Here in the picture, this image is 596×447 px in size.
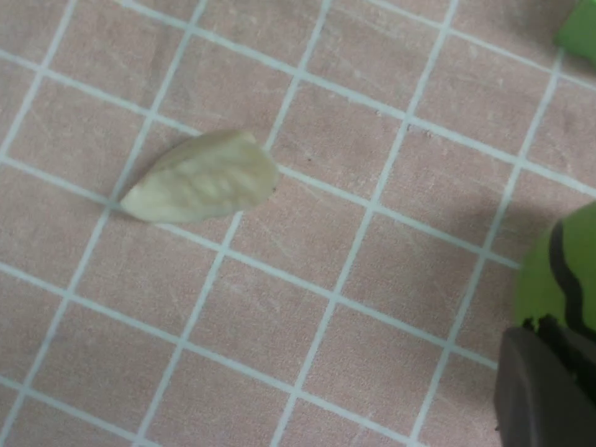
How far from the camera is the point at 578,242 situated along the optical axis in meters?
0.166

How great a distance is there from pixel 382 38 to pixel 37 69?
0.141 m

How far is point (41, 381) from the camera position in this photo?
0.218 metres

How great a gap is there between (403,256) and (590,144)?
0.088 metres

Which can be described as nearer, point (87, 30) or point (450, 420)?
point (450, 420)

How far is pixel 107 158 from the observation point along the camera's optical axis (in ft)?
0.750

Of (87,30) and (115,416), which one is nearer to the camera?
(115,416)

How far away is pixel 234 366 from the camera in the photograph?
0.710ft

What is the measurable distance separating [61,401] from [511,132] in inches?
8.06

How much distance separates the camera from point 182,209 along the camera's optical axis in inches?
8.56

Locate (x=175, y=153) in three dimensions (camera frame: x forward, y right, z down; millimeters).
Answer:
(212, -46, -26)

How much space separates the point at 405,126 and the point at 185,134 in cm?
8.9

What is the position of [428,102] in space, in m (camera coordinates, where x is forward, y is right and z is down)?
(0.229, 0.053, -0.049)

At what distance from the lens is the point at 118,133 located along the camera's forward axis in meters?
0.230

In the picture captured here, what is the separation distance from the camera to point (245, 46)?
0.768 feet

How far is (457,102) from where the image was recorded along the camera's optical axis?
0.751 ft

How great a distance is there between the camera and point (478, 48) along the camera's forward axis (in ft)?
0.760

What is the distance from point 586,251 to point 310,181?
10.4cm

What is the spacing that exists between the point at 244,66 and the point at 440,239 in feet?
0.347

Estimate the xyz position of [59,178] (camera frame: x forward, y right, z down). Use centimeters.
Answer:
(22.8, -9.5, -1.8)
